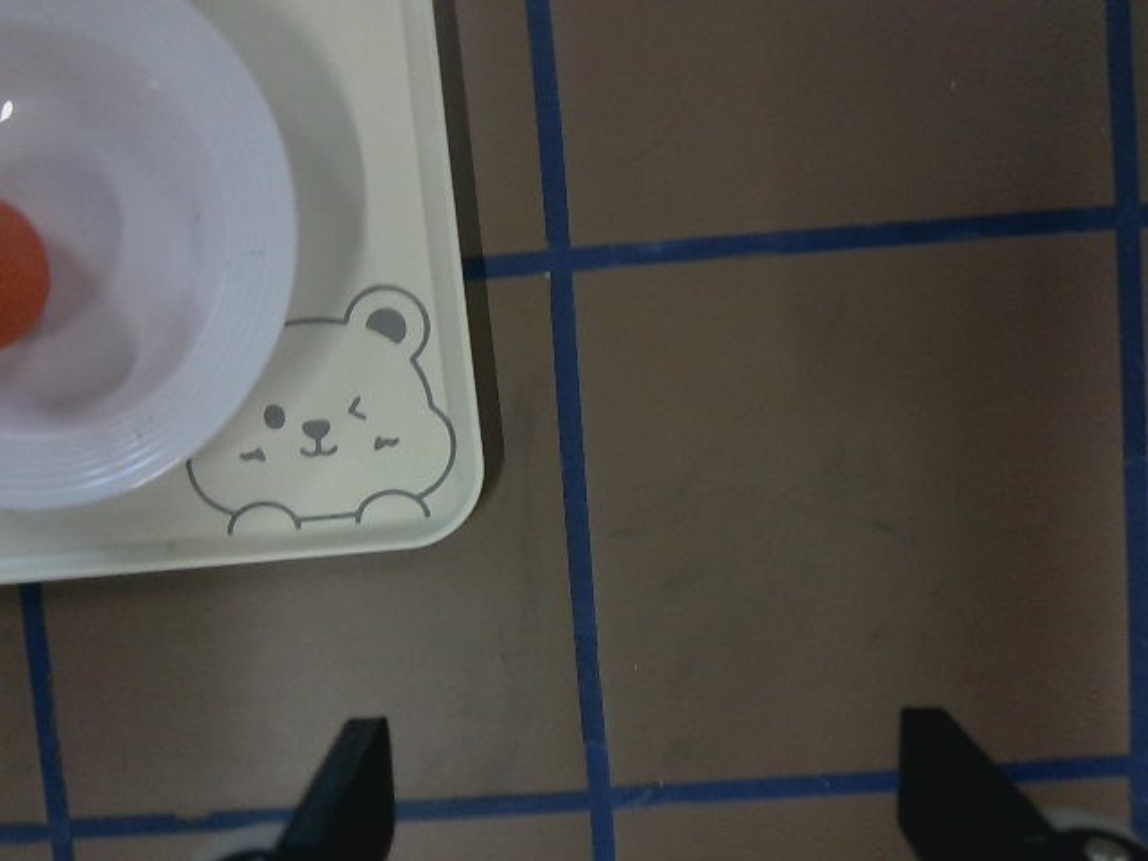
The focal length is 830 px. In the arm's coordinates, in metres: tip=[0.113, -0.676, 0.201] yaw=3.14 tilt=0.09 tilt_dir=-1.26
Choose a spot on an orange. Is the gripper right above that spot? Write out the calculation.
Orange: at (22, 246)
Where the gripper would land: (621, 562)
Gap right in the picture ≈ -0.241 m
Gap up in the picture ≈ 0.137 m
Picture right, in the arm's axes = (cos(yaw), sin(yaw)) = (cos(3.14), sin(3.14)) = (-1.000, 0.002)
Picture up, in the arm's axes = (-sin(yaw), cos(yaw)) = (-0.002, -1.000)
Move = gap right × picture right + gap up × picture up = -0.241 × (-1.000, 0.002) + 0.137 × (-0.002, -1.000) = (0.241, -0.137) m
New position = tip + move = (0.113, -0.676) + (0.241, -0.137) = (0.354, -0.813) m
Distance to move = √(0.241² + (-0.137)²) = 0.277 m
Lined up (within 0.02 m)? 0.277 ≥ 0.02, so no
